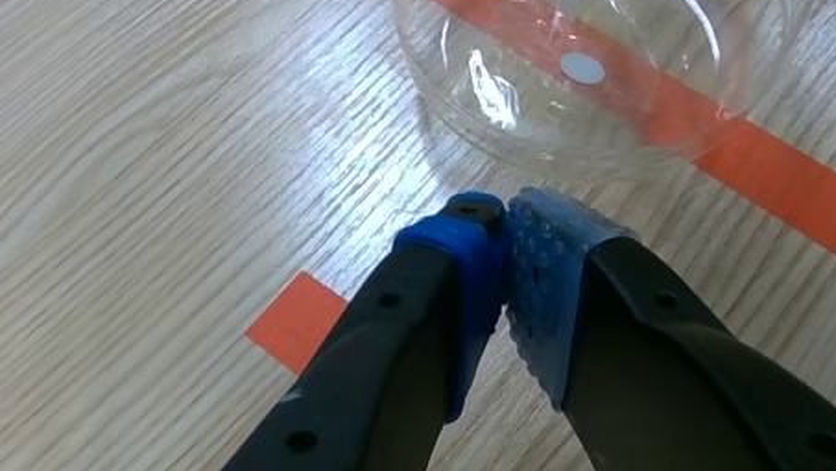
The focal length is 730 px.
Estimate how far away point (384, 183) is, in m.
0.18
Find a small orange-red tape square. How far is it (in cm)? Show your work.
Pixel: (288, 331)
Endpoints: (272, 354), (324, 284)
Span in pixels = √((324 − 272)² + (354 − 284)²) = 87 px
True span ≈ 2.0 cm
Depth = focal length × true span ÷ span in pixels = 730 × 2.0 ÷ 87 = 16.8 cm
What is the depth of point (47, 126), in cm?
19.9
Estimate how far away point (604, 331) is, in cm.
9.8
